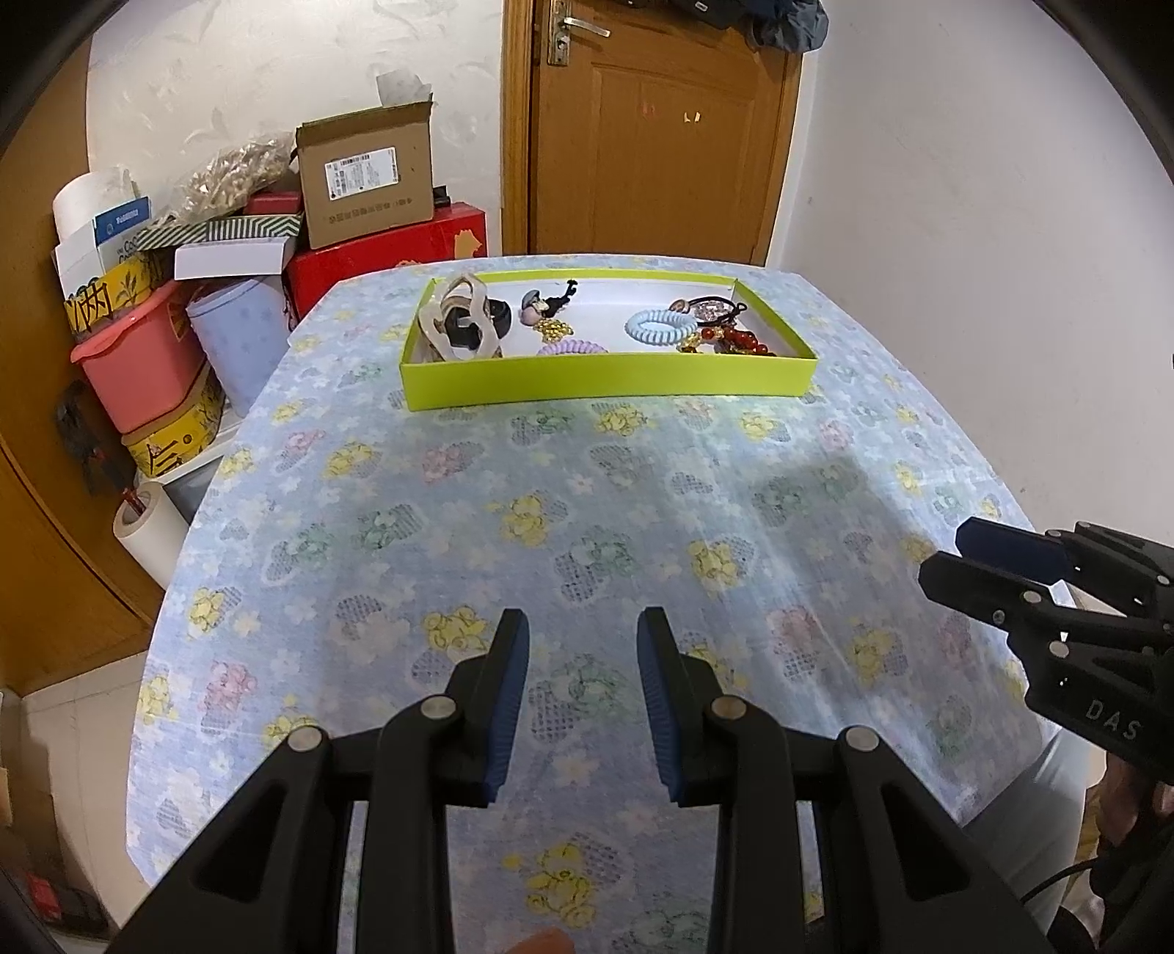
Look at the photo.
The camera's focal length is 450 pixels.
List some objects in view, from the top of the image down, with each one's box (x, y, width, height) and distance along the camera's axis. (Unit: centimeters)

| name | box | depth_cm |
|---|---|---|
| brown cardboard box | [296, 102, 137, 147] | 57.2 |
| red box | [244, 191, 59, 24] | 50.0 |
| red box | [286, 203, 200, 115] | 74.1 |
| yellow-green shallow box | [400, 269, 417, 142] | 25.1 |
| light blue plastic bin | [186, 276, 106, 140] | 55.9 |
| black hair tie | [688, 296, 59, 31] | 36.9 |
| light blue coil hair tie | [625, 310, 74, 36] | 34.3 |
| red bead bracelet | [681, 324, 95, 33] | 32.1 |

